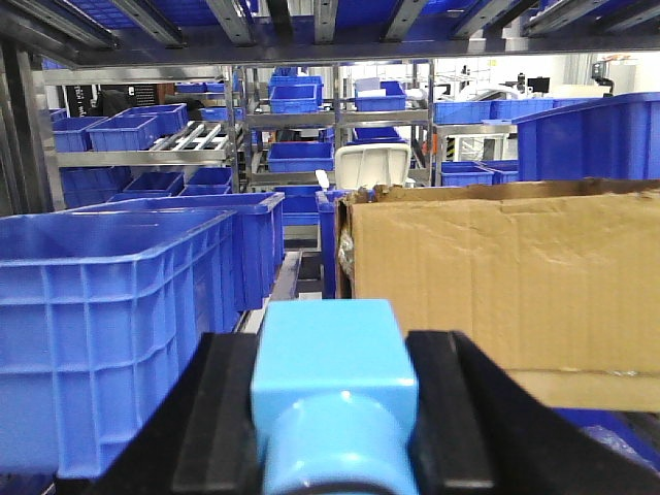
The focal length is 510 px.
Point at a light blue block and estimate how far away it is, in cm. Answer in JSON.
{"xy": [335, 382], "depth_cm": 8.9}
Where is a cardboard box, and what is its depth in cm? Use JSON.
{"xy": [541, 268], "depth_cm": 42.1}
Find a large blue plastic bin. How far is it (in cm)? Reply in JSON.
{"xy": [603, 138], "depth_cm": 83.9}
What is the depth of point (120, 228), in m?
0.739
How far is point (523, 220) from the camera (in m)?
0.417
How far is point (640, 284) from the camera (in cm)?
41.0
